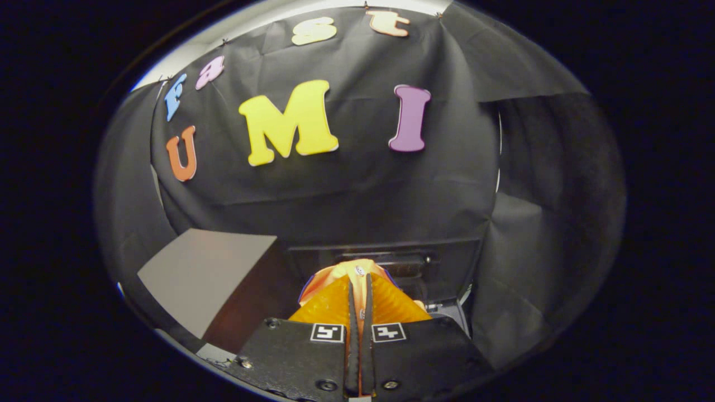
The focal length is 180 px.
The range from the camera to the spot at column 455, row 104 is 49.2cm.
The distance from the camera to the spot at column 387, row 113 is 53.4cm.
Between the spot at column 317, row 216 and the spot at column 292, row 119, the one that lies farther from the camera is the spot at column 317, row 216.
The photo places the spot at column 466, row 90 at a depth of 44.2cm.
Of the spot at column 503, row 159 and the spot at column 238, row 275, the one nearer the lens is the spot at column 238, row 275.
